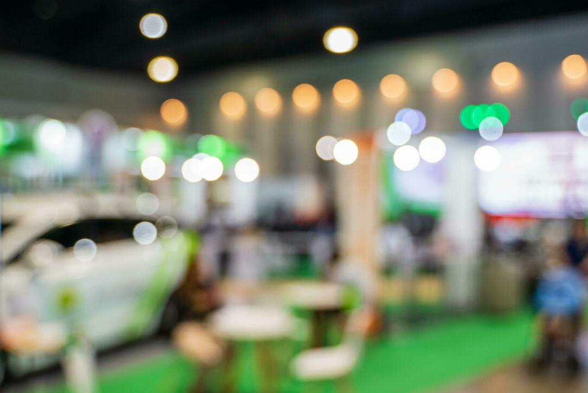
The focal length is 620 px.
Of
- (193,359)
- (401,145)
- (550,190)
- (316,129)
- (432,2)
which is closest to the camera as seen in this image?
(193,359)

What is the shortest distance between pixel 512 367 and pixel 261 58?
7.76m

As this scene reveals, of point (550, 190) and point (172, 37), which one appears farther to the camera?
point (172, 37)

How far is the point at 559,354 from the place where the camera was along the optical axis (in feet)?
18.7

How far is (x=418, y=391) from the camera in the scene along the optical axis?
4.84 meters

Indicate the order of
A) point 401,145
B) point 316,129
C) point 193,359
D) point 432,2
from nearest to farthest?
point 193,359
point 432,2
point 401,145
point 316,129

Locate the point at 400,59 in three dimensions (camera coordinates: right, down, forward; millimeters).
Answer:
(1759, -2251, 10290)

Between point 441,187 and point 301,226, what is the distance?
3.67 m

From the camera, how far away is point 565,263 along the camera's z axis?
582 centimetres

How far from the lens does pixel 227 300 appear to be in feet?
22.2

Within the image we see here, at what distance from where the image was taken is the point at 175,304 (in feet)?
19.9

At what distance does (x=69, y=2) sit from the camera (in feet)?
24.5

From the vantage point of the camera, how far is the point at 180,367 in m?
5.26

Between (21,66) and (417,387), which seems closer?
(417,387)

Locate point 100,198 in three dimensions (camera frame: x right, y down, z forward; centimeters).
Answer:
(-173, 2, 554)

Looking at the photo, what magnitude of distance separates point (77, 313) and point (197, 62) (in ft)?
25.3

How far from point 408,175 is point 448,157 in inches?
64.1

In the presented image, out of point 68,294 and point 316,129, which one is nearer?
point 68,294

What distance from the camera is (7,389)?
4.57 meters

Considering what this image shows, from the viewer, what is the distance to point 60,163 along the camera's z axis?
8.51m

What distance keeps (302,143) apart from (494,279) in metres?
4.76

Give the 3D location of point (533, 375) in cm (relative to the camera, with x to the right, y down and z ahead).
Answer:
(204, 152, 534)

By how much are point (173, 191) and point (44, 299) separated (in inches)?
228
